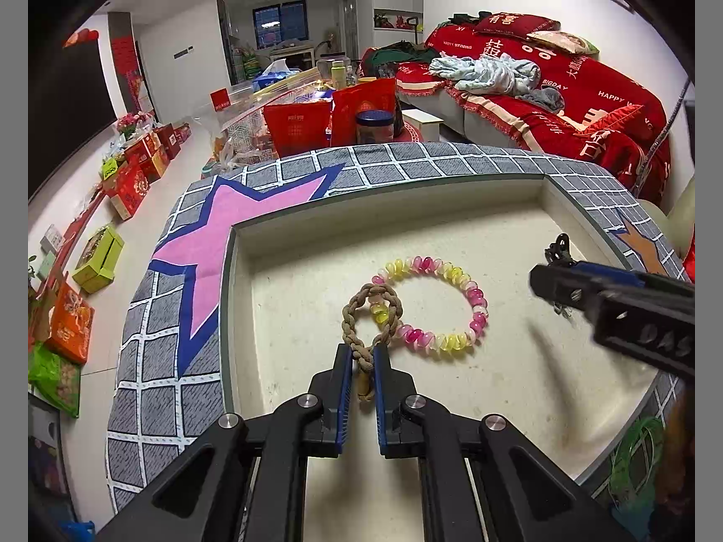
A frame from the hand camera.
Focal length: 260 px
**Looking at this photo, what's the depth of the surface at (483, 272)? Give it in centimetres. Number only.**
16.5

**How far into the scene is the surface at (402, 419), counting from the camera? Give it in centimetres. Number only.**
7.2

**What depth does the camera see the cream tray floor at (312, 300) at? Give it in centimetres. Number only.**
15.7

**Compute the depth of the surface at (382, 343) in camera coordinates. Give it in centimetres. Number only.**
13.4

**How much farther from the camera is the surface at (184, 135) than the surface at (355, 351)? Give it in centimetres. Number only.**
188.8

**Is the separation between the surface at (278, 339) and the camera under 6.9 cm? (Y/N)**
N

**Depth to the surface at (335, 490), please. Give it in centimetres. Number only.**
9.4

